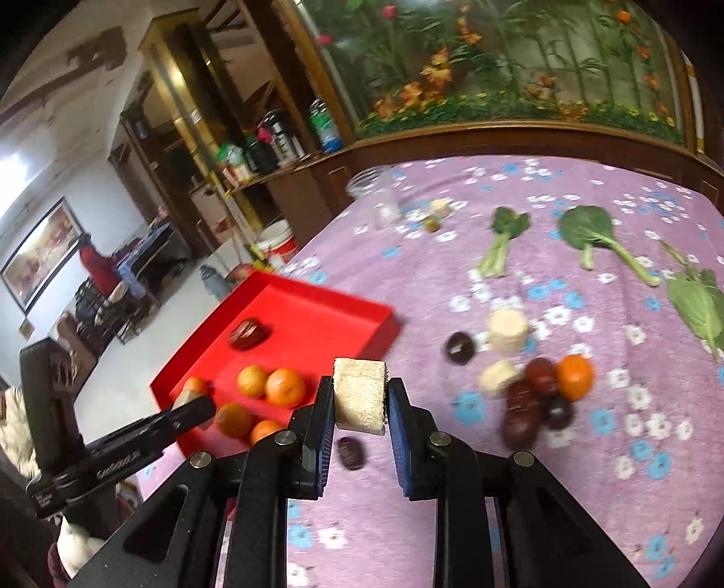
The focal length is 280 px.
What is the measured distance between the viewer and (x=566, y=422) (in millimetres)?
135

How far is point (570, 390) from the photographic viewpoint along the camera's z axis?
14.6 cm

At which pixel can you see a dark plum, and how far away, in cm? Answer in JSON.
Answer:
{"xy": [460, 347], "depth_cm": 21.4}

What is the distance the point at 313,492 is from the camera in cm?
6.1

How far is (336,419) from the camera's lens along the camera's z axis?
0.356 feet

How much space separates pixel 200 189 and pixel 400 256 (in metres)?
4.915

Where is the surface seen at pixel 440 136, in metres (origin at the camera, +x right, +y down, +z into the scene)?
(0.359, -0.729, 1.100)

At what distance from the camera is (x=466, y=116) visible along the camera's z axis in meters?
1.016

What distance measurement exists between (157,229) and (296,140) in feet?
9.142

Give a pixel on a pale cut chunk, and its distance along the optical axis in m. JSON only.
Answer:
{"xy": [360, 401], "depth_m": 0.108}

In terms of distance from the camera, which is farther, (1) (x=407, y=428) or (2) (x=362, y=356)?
(2) (x=362, y=356)

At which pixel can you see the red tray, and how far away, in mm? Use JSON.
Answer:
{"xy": [317, 326], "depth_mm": 310}

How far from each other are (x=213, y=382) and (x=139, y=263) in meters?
3.463

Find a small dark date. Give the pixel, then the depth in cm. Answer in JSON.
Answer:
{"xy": [352, 451], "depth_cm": 18.1}

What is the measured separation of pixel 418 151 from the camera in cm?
120.8

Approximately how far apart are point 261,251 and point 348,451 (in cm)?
213.9

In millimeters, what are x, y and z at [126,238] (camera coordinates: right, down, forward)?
(-3853, -1003, 3293)

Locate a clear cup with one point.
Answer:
(378,195)

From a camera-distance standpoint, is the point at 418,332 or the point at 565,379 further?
the point at 418,332

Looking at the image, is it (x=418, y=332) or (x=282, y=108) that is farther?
(x=282, y=108)

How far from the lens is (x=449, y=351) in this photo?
0.715 feet

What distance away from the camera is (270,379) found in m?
0.230
